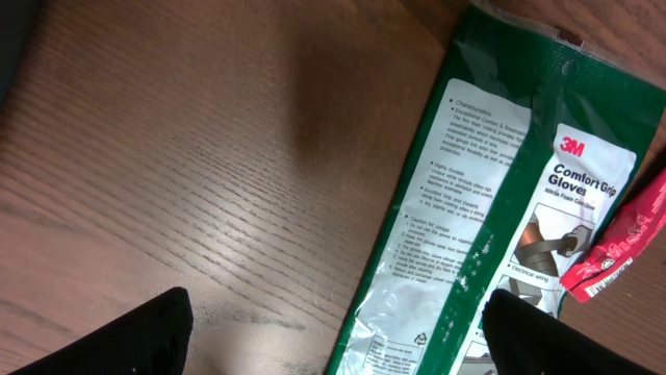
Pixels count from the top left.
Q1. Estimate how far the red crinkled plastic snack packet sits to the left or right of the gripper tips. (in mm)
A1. right by 181 mm

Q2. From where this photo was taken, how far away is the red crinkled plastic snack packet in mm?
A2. around 201 mm

